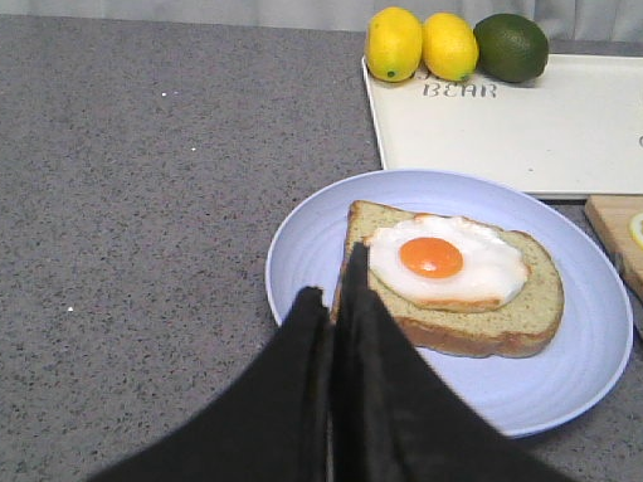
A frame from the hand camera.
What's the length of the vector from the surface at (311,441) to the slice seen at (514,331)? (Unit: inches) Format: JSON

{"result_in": 12.4}

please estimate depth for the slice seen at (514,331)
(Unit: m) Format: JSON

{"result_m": 0.366}

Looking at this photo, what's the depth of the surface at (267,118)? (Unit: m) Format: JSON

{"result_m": 0.584}

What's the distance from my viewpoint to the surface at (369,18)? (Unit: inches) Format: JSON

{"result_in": 29.4}

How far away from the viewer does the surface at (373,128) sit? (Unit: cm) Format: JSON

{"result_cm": 57.9}

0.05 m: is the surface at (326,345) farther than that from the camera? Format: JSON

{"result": true}

